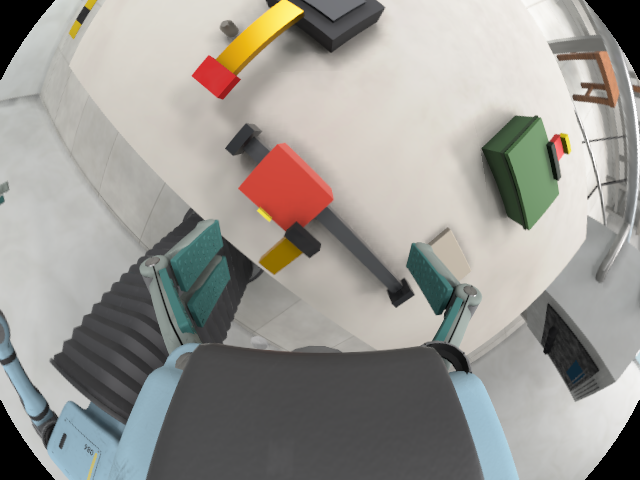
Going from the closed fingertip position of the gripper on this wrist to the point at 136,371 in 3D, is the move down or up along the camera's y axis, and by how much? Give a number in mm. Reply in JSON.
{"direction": "down", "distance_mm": 241}

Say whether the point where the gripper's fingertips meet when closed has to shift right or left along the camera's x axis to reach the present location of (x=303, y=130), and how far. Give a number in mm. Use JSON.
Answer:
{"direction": "left", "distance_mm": 22}

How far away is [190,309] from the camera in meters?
0.09

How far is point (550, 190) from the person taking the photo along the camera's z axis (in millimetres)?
244

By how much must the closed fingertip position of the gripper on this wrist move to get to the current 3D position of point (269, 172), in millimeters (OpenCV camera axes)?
(-55, -84, 96)

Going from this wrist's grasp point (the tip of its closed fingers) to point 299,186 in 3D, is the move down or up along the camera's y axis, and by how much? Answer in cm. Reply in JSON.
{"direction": "up", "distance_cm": 6.9}

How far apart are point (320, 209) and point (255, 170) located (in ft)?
0.29

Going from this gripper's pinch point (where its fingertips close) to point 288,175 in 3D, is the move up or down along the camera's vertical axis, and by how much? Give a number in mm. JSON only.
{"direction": "up", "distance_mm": 80}

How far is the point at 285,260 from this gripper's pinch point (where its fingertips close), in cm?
14.2

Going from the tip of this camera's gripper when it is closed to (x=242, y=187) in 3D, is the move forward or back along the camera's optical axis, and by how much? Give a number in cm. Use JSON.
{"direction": "forward", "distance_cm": 10.3}

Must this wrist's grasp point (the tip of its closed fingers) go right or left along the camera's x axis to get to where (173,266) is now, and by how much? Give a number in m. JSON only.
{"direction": "left", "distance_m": 0.063}

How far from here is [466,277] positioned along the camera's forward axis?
421mm

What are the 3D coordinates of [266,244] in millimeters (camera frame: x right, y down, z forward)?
(-96, 8, 378)

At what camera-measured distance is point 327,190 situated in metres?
0.25

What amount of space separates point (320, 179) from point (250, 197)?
3.65 inches

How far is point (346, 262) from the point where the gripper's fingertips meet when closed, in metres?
0.27

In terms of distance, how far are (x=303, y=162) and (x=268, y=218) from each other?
8.5 centimetres

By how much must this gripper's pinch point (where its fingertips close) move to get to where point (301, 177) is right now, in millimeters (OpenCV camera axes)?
(-19, -78, 100)

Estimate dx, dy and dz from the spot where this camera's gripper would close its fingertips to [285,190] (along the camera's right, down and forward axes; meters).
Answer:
(-0.037, -0.065, 0.106)

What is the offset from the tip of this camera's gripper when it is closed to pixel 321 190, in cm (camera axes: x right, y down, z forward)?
(0.4, -6.4, 10.7)
